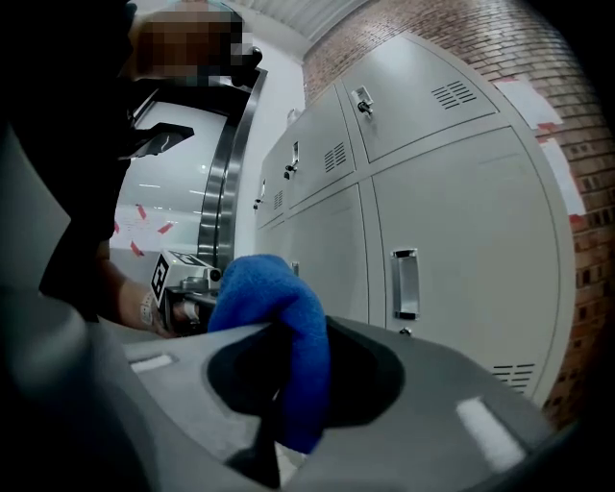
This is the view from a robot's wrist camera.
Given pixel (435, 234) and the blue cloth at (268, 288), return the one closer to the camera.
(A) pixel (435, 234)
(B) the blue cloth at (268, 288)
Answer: (B)
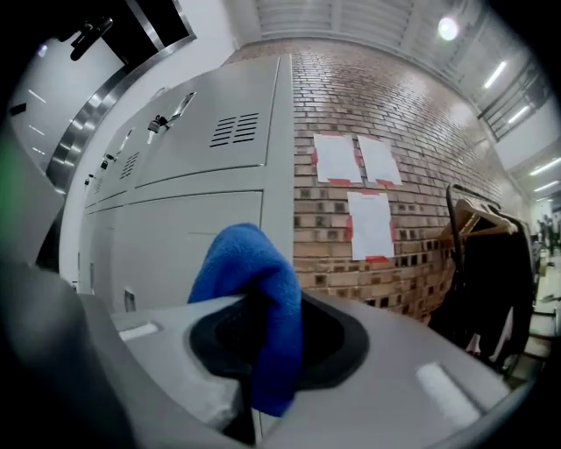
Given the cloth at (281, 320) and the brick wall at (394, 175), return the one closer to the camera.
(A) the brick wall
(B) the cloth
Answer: (B)
